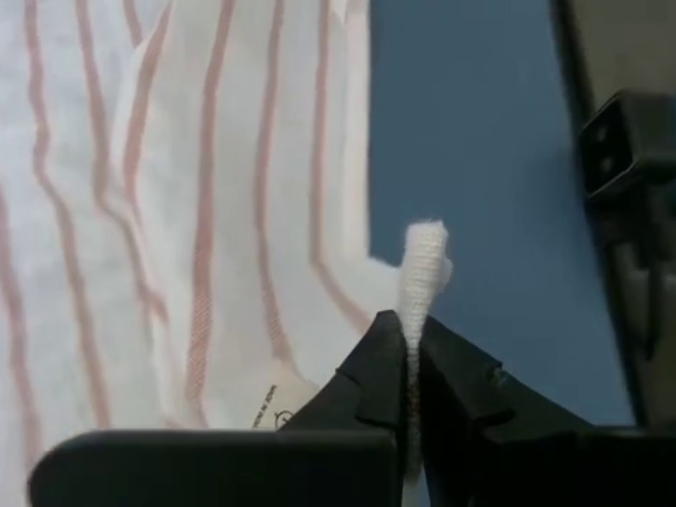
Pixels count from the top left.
Q: Which has the larger distance to the camera, pixel 642,278 or pixel 227,59? Answer in a sentence.
A: From the camera's viewpoint, the farther of pixel 642,278 and pixel 227,59 is pixel 227,59.
Q: Which has the larger distance to the camera, pixel 310,176 or pixel 635,119? Answer in a sentence.
A: From the camera's viewpoint, the farther of pixel 310,176 and pixel 635,119 is pixel 310,176.
Q: Which has the larger distance to the camera, pixel 95,165 or pixel 413,362? Answer in a sentence.
A: From the camera's viewpoint, the farther of pixel 95,165 and pixel 413,362 is pixel 95,165.
Q: If I'm looking through this camera, how far away is pixel 533,244 (centimeters)? Answer in a sentence.
A: The range from the camera to pixel 533,244 is 26.3 cm.
Q: I need the actual distance from pixel 413,362 to pixel 95,165, not the on-screen one. Measure in centimeters. Answer in a sentence.
A: Measured in 3D, the distance from pixel 413,362 to pixel 95,165 is 25.8 cm.
